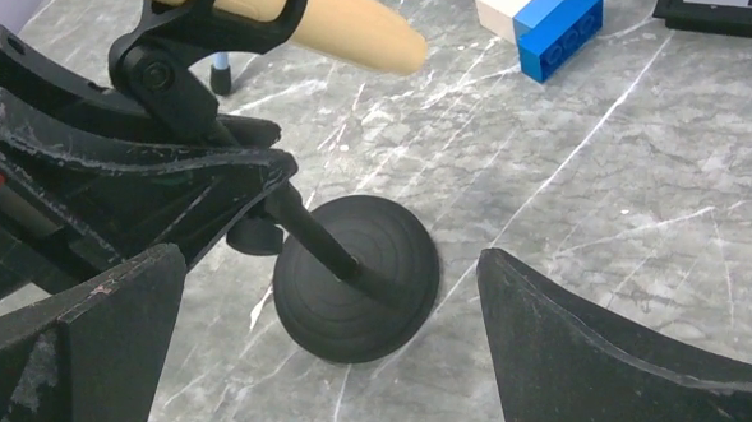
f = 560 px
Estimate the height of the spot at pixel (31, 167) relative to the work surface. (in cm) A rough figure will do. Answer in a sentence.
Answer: The spot at pixel (31, 167) is 24cm above the work surface.
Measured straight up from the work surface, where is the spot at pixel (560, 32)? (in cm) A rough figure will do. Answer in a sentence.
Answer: Measured up from the work surface, the spot at pixel (560, 32) is at 3cm.
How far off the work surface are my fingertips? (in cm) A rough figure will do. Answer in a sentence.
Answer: The fingertips are 21cm off the work surface.
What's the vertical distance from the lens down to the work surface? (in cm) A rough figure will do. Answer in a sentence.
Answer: The camera is 34cm above the work surface.
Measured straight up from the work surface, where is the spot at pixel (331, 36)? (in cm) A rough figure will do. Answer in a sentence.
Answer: The spot at pixel (331, 36) is 20cm above the work surface.
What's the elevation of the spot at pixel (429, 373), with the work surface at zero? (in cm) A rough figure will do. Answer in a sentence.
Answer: Measured up from the work surface, the spot at pixel (429, 373) is at 0cm.
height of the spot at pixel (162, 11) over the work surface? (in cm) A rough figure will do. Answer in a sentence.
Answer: Measured up from the work surface, the spot at pixel (162, 11) is at 24cm.
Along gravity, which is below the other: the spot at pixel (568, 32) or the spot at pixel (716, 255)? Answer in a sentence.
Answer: Of the spot at pixel (568, 32) and the spot at pixel (716, 255), the spot at pixel (716, 255) is lower.
